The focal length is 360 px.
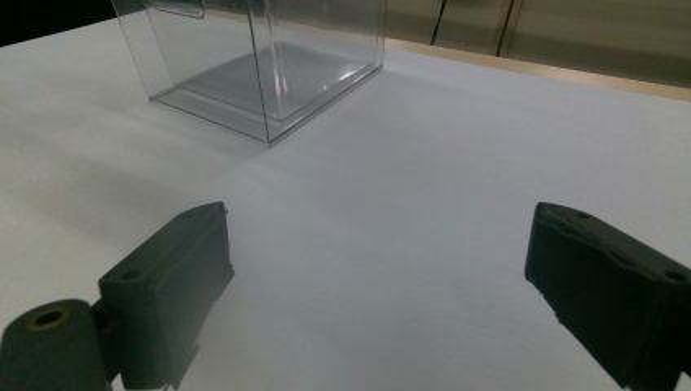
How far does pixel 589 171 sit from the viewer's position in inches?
9.57

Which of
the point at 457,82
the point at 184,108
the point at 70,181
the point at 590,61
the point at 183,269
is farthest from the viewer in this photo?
the point at 590,61

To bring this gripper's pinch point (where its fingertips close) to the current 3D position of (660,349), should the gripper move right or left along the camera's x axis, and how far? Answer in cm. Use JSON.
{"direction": "right", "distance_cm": 4.9}

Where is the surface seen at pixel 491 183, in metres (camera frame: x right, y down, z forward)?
(0.097, -0.008, 0.235)

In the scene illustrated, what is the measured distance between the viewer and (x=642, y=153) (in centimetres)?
25.9

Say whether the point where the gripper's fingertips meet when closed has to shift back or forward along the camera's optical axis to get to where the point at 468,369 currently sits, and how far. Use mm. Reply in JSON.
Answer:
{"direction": "forward", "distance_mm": 33}

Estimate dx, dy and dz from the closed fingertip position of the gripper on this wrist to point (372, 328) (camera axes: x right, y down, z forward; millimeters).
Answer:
(4, 53, 47)

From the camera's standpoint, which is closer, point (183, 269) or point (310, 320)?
point (183, 269)

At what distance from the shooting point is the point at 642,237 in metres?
0.198

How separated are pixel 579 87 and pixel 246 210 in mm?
334

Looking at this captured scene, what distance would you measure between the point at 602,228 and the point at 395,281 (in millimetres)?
109

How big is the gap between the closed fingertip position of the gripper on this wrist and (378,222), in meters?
0.098

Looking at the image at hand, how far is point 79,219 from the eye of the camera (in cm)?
21.4

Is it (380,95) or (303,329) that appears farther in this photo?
(380,95)

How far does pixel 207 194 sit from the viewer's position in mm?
230

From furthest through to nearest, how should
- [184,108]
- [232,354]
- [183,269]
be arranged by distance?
[184,108] → [232,354] → [183,269]

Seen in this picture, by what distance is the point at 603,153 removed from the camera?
25.9 centimetres

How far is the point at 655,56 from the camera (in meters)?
1.128

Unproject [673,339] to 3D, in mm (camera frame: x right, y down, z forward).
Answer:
(59, 26, 63)

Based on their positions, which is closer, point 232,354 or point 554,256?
point 554,256

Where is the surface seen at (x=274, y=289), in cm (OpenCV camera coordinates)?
(-3.5, 4.7, 17.5)

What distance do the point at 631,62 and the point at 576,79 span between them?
1054 mm

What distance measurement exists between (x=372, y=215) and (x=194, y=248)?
0.491ft

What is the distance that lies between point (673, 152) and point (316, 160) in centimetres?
26.2

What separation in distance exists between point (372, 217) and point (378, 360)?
8.5 centimetres

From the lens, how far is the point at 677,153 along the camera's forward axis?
258 millimetres

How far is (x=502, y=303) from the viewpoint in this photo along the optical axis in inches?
6.59
